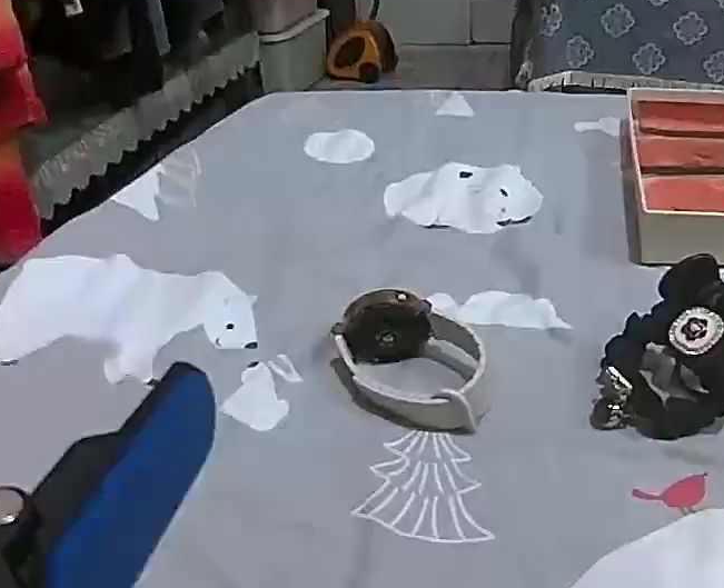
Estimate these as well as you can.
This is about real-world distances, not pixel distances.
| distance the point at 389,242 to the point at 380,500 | 19.9 cm |
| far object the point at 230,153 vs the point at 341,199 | the point at 230,153 |
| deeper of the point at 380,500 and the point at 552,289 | the point at 552,289 |
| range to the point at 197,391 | 11.5 cm |
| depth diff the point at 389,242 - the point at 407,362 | 9.3 cm |
